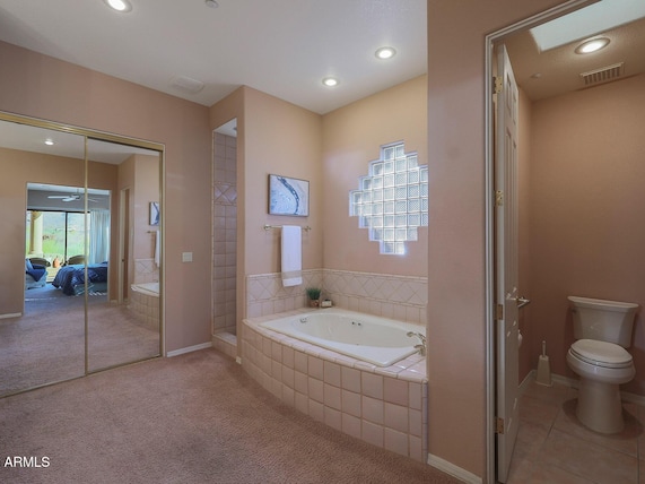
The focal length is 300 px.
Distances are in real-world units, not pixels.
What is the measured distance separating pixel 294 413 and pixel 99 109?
3088 mm

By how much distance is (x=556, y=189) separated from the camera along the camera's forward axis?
2644mm

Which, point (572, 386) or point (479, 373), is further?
point (572, 386)

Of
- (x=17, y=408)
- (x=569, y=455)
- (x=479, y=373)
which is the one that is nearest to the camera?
(x=479, y=373)

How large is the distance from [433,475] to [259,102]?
3248 mm

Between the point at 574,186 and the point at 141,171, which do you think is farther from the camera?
the point at 141,171

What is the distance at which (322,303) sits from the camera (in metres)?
3.37

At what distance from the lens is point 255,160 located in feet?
9.91

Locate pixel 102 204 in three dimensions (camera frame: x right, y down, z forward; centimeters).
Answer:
(-202, -35, 284)

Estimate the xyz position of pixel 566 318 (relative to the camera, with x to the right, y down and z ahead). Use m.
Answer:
(2.14, 0.67, 2.61)

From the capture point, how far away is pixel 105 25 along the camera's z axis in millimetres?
2160

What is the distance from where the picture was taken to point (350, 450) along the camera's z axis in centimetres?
176

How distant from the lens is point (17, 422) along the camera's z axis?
81.6 inches

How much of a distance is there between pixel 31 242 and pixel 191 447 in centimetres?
218

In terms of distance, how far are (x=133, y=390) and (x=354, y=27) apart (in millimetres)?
3252

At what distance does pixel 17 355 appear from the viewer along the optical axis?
2.53 meters

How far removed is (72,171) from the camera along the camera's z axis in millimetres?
2734

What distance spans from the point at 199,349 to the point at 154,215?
1.53 metres

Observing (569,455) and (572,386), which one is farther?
(572,386)

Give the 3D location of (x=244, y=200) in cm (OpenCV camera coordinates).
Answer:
(-75, -40, 296)

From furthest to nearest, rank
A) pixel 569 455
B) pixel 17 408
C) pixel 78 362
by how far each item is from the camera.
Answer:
pixel 78 362
pixel 17 408
pixel 569 455

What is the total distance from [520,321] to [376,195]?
171 cm

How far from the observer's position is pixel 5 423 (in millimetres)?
2061
